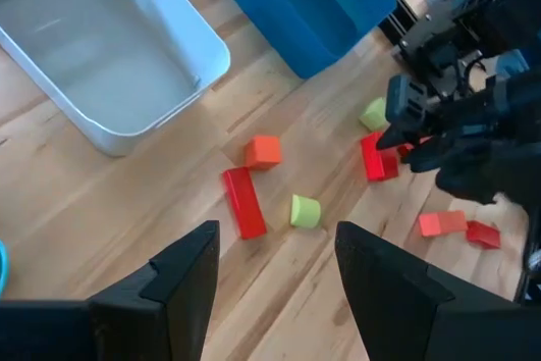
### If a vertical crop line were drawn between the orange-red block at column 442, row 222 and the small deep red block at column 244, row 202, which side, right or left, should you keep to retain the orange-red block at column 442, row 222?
Right.

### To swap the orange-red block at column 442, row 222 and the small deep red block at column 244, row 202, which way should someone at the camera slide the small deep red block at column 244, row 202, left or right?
Right.

